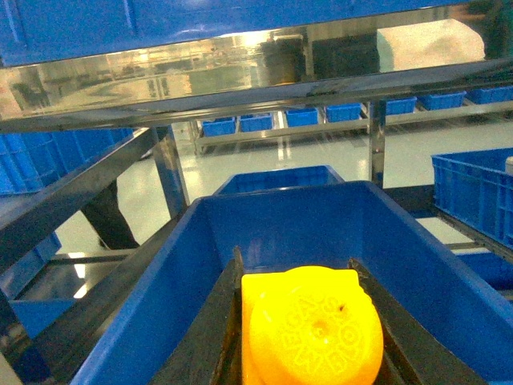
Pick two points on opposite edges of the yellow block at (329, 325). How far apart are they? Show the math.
True span ≈ 3.1 cm
Edge pixels: (242, 325), (381, 325)
Span in pixels = 381 - 242 = 139 px
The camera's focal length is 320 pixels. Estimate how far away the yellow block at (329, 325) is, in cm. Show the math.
Distance from the camera = focal length * true span / span in pixels = 320 * 3.1 / 139 = 7.1 cm
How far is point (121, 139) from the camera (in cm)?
88.7
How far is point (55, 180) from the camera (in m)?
0.649
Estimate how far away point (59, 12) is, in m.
0.263
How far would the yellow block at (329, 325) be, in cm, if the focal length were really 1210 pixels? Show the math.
Distance from the camera = focal length * true span / span in pixels = 1210 * 3.1 / 139 = 27.0 cm
